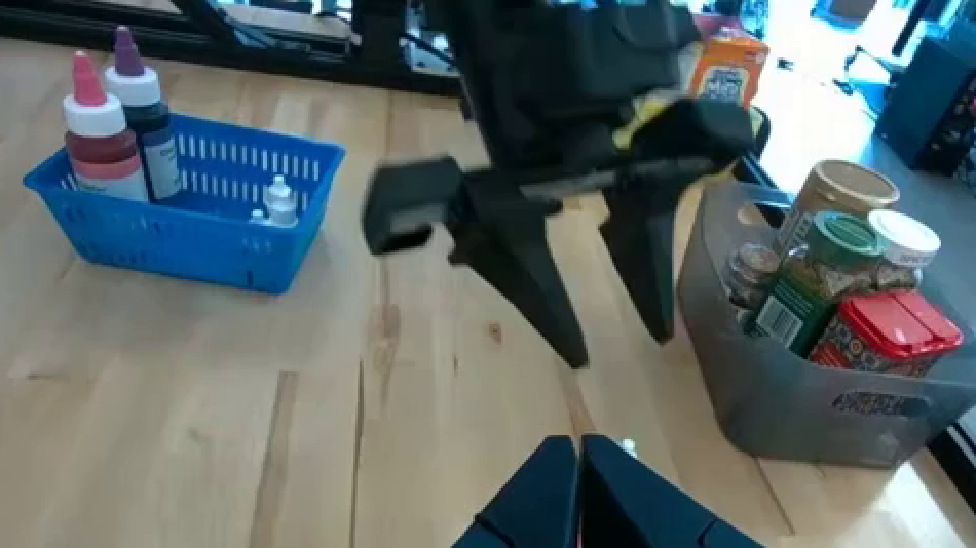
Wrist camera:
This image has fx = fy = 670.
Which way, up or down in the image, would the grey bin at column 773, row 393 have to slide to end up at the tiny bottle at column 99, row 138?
up
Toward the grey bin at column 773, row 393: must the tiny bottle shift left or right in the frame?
right
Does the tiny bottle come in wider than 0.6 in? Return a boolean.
true
